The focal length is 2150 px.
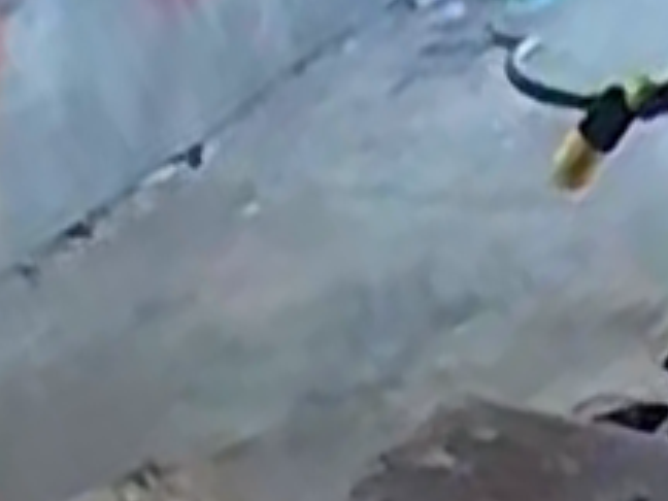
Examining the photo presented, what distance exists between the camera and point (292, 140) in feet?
4.554

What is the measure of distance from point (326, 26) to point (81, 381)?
366 millimetres

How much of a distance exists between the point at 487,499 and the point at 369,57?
3.045 ft

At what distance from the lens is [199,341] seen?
1.224 meters

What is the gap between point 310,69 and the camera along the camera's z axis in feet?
4.782

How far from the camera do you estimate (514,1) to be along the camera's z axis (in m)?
1.580

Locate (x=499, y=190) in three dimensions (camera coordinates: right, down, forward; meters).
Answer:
(0.100, -0.036, 1.296)

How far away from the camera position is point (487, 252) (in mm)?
1281

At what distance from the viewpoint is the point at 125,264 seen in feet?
4.240

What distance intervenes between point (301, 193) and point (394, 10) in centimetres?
22.0

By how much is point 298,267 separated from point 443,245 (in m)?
0.089

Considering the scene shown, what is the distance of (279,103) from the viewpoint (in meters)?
1.414

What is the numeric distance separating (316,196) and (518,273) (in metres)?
0.148

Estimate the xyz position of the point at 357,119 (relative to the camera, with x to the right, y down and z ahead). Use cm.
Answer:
(1.5, -8.2, 135.2)

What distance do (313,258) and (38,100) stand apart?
18.4 centimetres

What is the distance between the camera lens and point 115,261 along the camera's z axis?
1.302m

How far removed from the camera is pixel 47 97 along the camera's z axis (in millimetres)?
1282

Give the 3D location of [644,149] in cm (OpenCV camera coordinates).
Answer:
(18.5, -6.0, 127.1)
